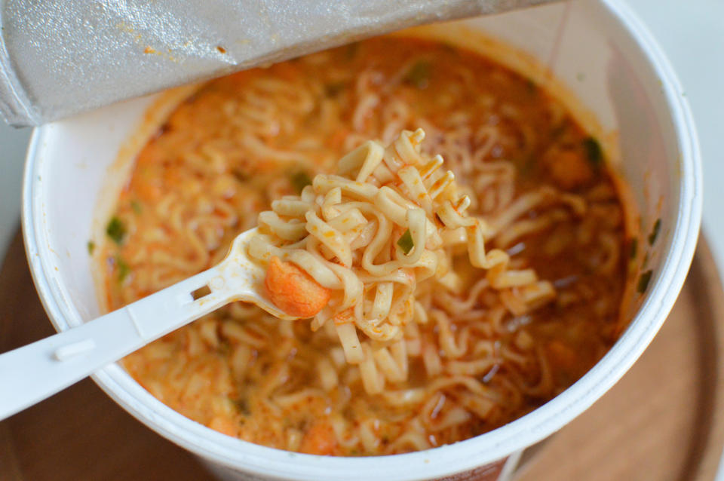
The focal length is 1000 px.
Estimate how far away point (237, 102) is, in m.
0.222
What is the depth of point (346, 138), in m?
0.217
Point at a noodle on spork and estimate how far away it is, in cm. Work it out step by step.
Position in the image: (378, 251)
Opposite edges: (251, 255), (550, 283)
Span in pixels = sqrt((550 - 251)^2 + (283 - 255)^2) = 300 px
True span: about 5.1 cm
Depth = focal length * true span / span in pixels = 1000 * 5.1 / 300 = 17.0 cm
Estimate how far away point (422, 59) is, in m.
0.227
